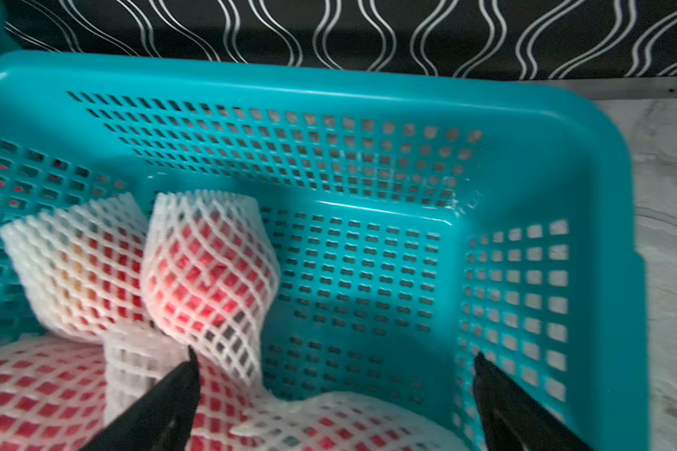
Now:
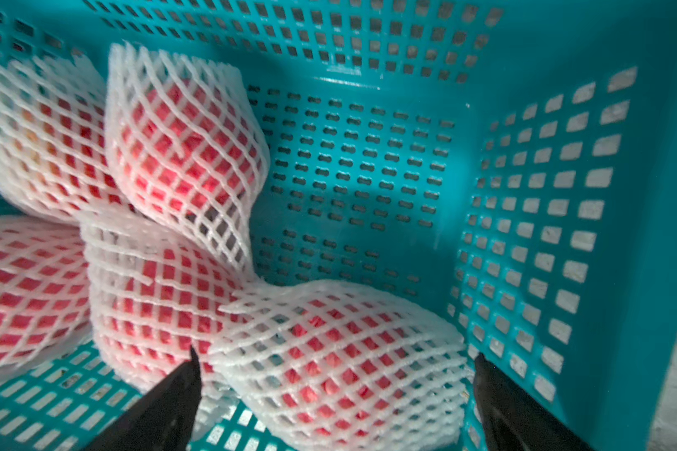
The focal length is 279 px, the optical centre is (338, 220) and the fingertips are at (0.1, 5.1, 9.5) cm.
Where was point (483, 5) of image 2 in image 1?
[455, 147]
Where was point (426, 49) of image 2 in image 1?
[412, 174]
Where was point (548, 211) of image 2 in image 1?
[525, 327]
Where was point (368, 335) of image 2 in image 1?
out of view
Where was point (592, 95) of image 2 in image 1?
[541, 234]
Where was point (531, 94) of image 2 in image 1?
[497, 222]
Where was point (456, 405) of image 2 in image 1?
out of view
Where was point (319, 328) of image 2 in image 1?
[329, 450]
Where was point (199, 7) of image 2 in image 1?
[221, 147]
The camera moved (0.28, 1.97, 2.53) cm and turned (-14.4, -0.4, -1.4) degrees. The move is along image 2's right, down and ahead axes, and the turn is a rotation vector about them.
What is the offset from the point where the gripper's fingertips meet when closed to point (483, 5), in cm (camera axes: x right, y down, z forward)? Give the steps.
Match in image 1: (455, 147)
Lens distortion: small, but non-square pixels can throw off triangulation
Depth ≈ 11.7 cm
Right of the camera ≈ 6.1 cm
Down from the camera ≈ -8.5 cm
Offset = (right, down, depth) - fingertips = (6.1, -8.5, 11.7) - (0.1, 5.1, 9.5) = (6.0, -13.6, 2.2) cm
Between the fingers? no
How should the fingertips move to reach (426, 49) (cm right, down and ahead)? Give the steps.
Match in image 1: (412, 174)
Lens distortion: small, but non-square pixels can throw off triangulation
Depth ≈ 14.7 cm
Right of the camera ≈ 4.7 cm
Down from the camera ≈ -8.5 cm
Offset = (right, down, depth) - fingertips = (4.7, -8.5, 14.7) - (0.1, 5.1, 9.5) = (4.6, -13.6, 5.2) cm
Between the fingers? no
